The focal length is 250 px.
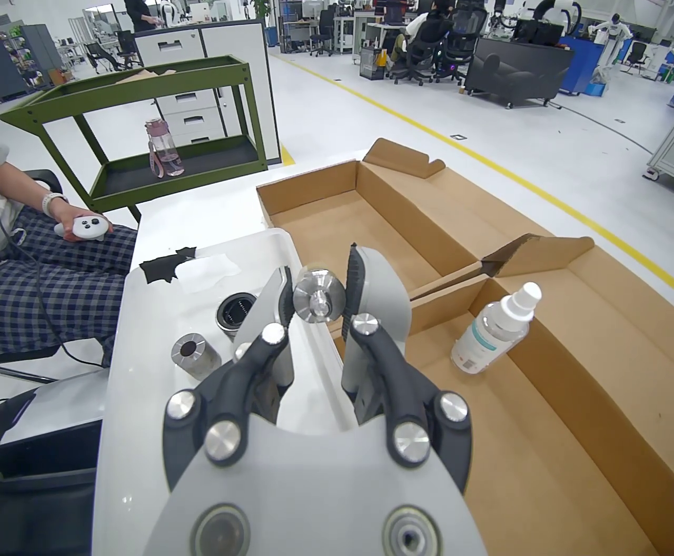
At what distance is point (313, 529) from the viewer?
44 mm

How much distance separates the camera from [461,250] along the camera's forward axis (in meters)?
0.328

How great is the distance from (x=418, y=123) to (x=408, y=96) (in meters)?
1.080

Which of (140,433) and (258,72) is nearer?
(140,433)

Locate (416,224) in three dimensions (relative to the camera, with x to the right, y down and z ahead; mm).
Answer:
(141, -71, 394)

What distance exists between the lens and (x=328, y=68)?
4.590m

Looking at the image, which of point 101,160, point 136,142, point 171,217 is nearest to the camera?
point 171,217

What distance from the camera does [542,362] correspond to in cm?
25.1

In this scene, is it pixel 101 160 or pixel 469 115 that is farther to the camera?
pixel 469 115

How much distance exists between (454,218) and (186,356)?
43.3 centimetres

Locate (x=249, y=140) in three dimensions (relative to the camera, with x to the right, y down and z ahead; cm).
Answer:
(-37.5, -62.0, 119.4)

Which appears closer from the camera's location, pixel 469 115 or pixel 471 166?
pixel 471 166

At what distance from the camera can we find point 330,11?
458.6cm

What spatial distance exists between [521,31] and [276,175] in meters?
4.097

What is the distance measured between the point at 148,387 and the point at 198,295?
0.124 m

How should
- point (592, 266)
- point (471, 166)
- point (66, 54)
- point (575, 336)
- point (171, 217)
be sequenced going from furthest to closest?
1. point (66, 54)
2. point (471, 166)
3. point (171, 217)
4. point (592, 266)
5. point (575, 336)

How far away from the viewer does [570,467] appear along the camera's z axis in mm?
215

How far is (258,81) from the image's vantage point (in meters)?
1.655

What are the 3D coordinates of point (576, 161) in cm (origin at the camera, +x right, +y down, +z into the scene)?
(216.0, -92.6, 197.5)

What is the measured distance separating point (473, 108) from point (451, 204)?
3384 mm

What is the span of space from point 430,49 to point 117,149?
4.442 meters

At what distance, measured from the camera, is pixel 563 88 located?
3468 mm

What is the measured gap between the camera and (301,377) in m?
0.297
